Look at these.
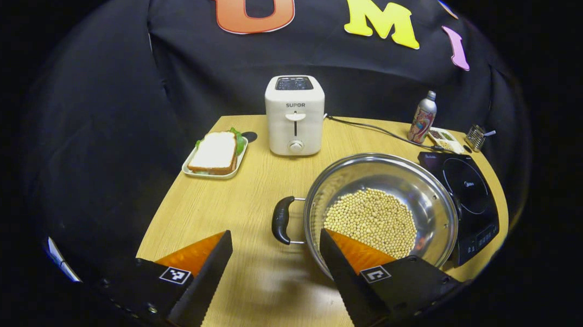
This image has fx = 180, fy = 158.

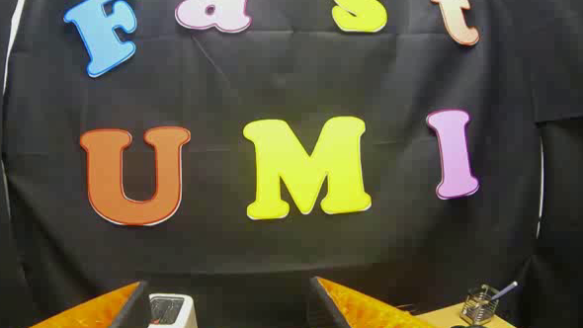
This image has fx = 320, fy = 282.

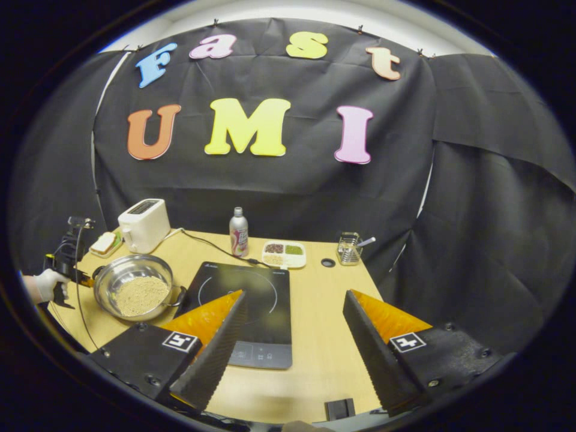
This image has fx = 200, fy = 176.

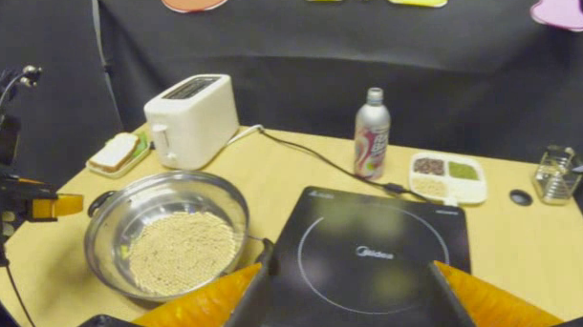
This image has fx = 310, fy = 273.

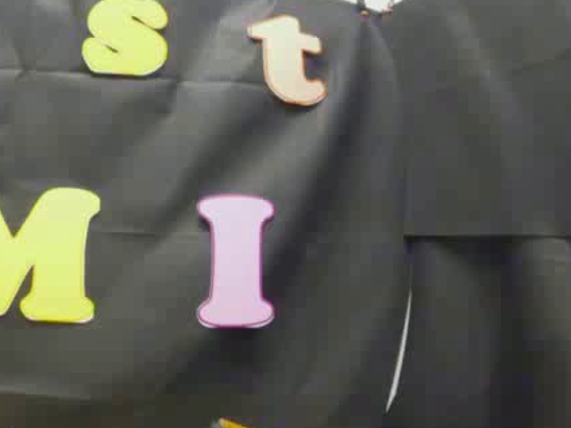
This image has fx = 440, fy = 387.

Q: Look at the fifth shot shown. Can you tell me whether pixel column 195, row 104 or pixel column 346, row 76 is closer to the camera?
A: Between pixel column 346, row 76 and pixel column 195, row 104, the nearer to the camera turns out to be pixel column 195, row 104.
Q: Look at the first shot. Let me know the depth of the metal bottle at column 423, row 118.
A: Measured from the camera, the metal bottle at column 423, row 118 is 372 millimeters away.
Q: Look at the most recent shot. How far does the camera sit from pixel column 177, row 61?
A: From the lens, pixel column 177, row 61 is about 968 millimeters away.
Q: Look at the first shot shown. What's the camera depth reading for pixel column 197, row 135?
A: The distance between the lens and pixel column 197, row 135 is 675 millimeters.
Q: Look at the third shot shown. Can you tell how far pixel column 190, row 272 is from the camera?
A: The depth of pixel column 190, row 272 is 557 millimeters.
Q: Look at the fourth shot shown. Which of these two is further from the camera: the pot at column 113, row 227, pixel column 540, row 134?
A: Depth comparison of the pot at column 113, row 227 and pixel column 540, row 134: the farther is pixel column 540, row 134.
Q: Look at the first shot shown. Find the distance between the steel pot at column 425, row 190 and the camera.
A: The steel pot at column 425, row 190 is at a depth of 258 millimeters.
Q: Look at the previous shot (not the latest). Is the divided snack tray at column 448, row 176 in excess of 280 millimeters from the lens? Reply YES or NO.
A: YES
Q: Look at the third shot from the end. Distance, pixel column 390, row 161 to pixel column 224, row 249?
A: Pixel column 390, row 161 and pixel column 224, row 249 sit about 816 millimeters from each other.
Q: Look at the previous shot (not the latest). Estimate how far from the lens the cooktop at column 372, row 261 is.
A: The cooktop at column 372, row 261 lies at roughly 378 millimeters from the camera.
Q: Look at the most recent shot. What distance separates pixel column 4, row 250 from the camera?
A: Pixel column 4, row 250 has a depth from the camera of 715 millimeters.
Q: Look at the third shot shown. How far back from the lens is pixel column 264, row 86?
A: From the lens, pixel column 264, row 86 is about 663 millimeters away.
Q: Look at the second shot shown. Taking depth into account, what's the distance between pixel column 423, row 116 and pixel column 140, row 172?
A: The straight-line distance between pixel column 423, row 116 and pixel column 140, row 172 is 746 millimeters.
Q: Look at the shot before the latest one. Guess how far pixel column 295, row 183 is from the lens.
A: In camera coordinates, pixel column 295, row 183 has a depth of 615 millimeters.
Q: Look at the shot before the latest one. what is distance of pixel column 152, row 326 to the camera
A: From the lens, pixel column 152, row 326 is about 87 millimeters away.
